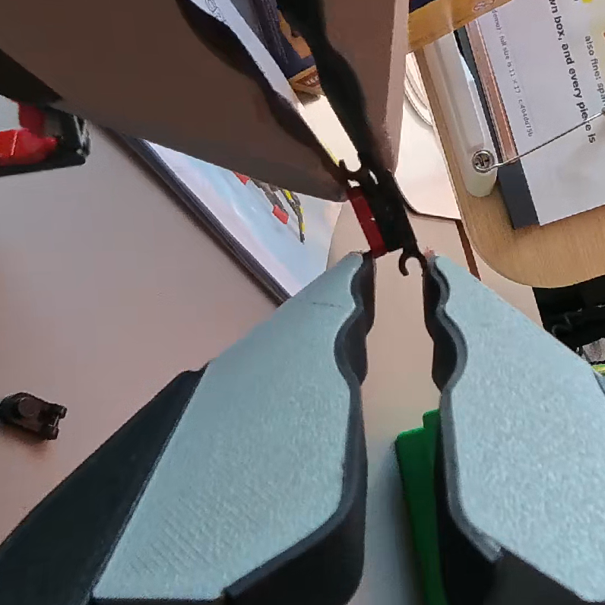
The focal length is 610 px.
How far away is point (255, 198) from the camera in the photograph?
257 millimetres

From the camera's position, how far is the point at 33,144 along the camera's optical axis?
0.487ft

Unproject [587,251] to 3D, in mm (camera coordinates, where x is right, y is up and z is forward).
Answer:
(160, 28, 319)

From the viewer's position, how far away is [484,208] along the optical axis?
0.322m

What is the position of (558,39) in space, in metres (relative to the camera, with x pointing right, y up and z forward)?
(0.138, 0.140, 0.311)

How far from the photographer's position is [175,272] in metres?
0.215

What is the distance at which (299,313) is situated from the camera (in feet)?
0.364

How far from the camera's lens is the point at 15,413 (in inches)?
6.21

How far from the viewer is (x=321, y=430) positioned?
0.085 metres

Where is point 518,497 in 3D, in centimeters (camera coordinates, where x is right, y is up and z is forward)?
(2.7, -2.4, 7.1)

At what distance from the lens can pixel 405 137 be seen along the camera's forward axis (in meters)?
0.411

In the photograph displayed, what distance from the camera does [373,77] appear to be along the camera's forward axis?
0.104 metres
